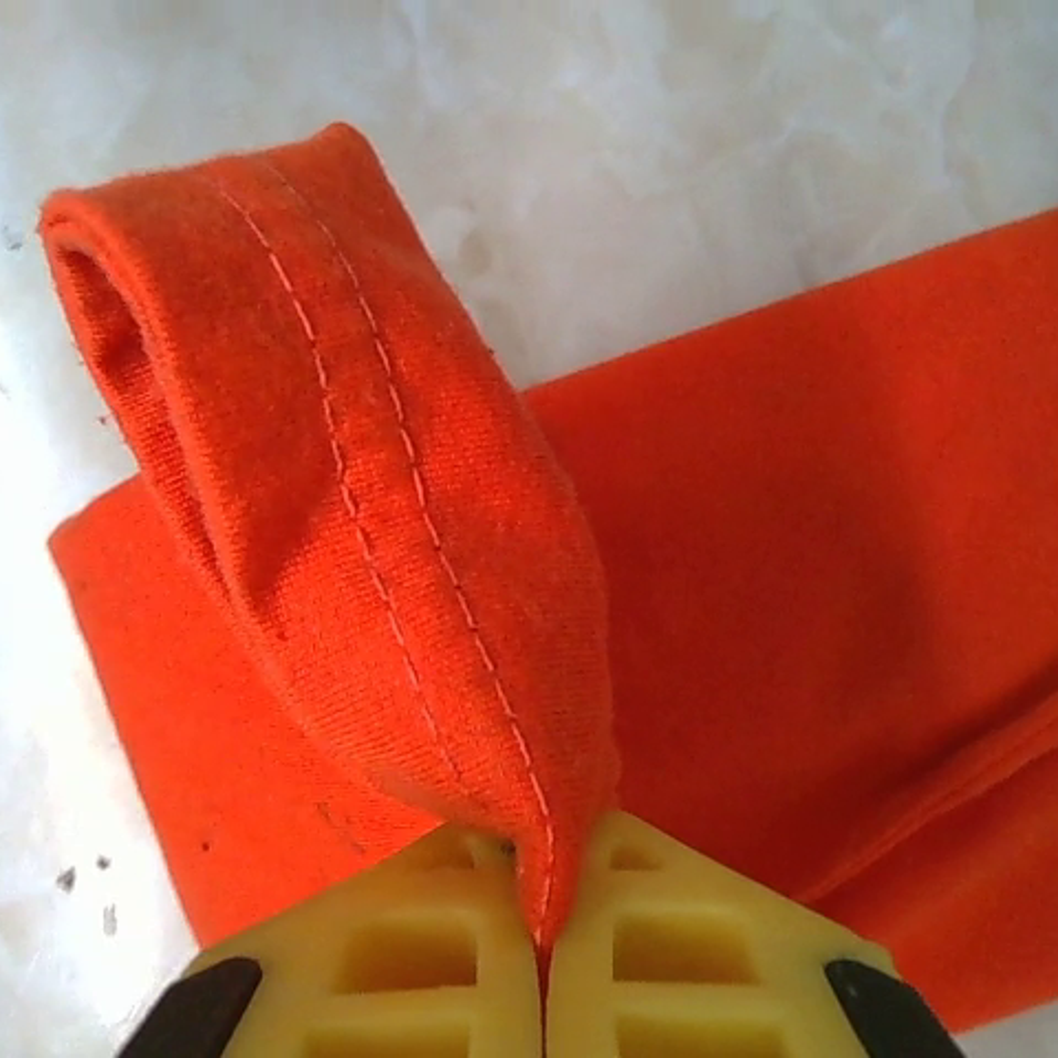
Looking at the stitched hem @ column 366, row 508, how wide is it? 29 mm wide.
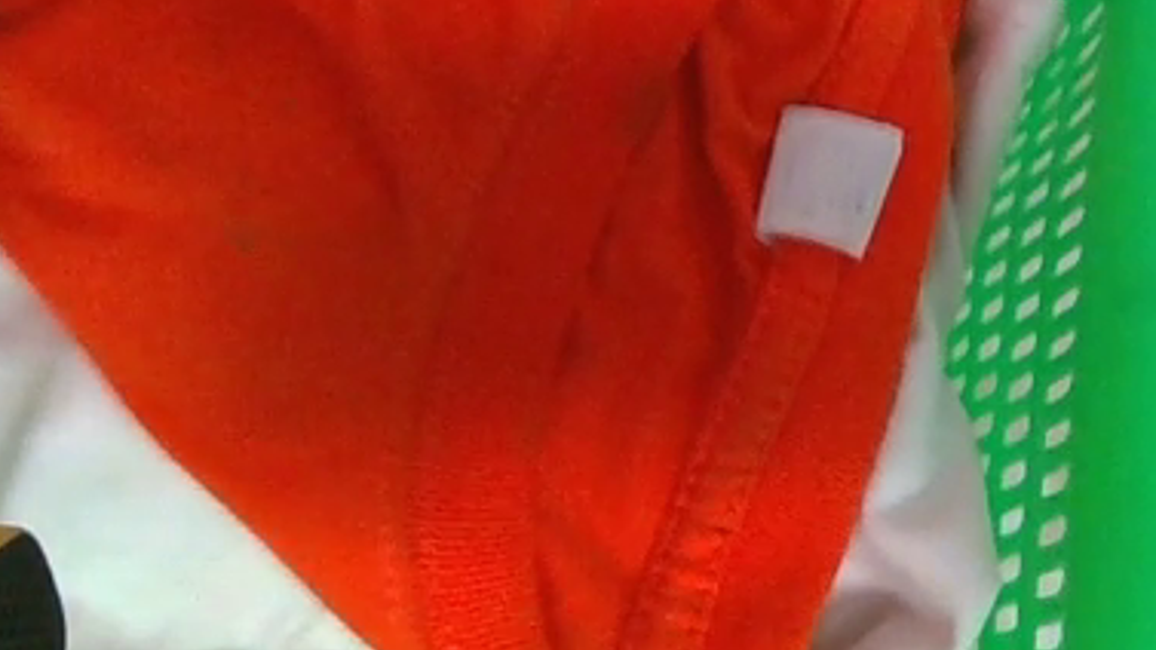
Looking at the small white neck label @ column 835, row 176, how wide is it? 21 mm wide.
